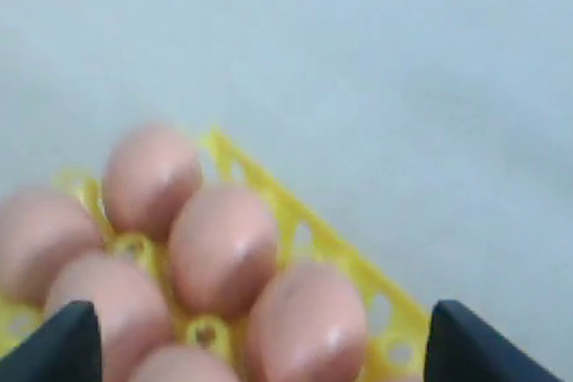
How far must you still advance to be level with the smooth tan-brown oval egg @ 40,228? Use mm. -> Around 117 mm
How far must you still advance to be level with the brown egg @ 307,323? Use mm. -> Around 82 mm
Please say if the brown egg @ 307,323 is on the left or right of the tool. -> Right
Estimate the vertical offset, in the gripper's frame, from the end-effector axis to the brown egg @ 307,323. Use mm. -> Down 50 mm
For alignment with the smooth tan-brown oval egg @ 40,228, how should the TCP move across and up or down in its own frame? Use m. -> Left 0.083 m, down 0.031 m
